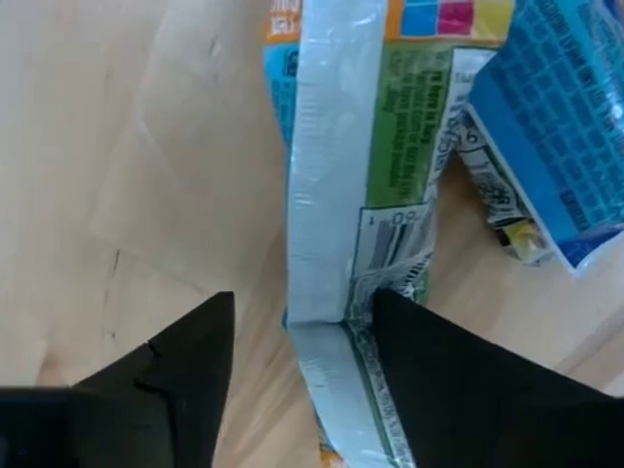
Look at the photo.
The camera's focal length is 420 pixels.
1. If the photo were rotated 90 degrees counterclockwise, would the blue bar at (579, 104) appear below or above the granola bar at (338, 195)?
Above.
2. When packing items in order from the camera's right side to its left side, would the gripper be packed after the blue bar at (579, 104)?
Yes.
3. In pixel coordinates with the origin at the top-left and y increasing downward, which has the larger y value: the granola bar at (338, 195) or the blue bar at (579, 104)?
The granola bar.
